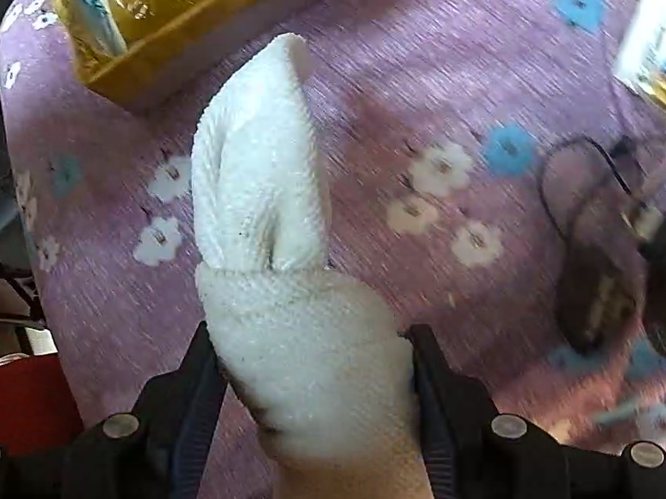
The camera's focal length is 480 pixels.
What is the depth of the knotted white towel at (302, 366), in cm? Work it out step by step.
Actual size ≈ 4.1 cm
Edge pixels: (231, 387), (405, 338)
Apparent size = √((405 − 231)² + (387 − 338)²) = 181 px
Distance from the camera = focal length × actual size ÷ apparent size = 480 × 4.1 ÷ 181 = 10.9 cm
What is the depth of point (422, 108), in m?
0.203
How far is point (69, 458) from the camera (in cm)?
6.6
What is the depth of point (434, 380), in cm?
9.4
